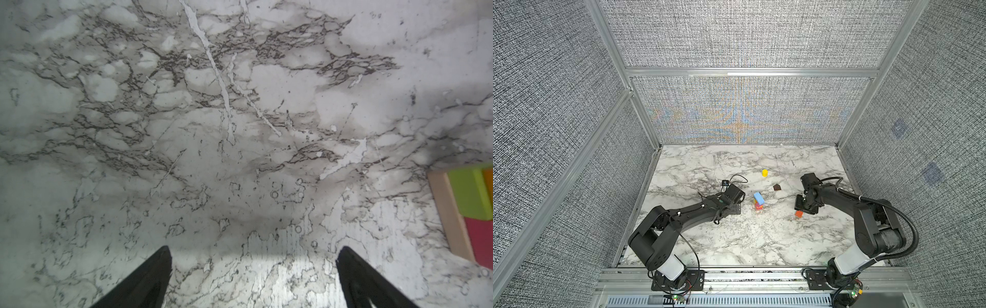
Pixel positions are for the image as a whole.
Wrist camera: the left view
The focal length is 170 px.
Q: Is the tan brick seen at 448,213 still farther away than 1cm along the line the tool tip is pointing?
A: Yes.
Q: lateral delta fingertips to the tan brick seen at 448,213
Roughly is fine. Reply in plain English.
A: Measured sideways from the fingers, the position of the tan brick seen at 448,213 is 14cm to the right.
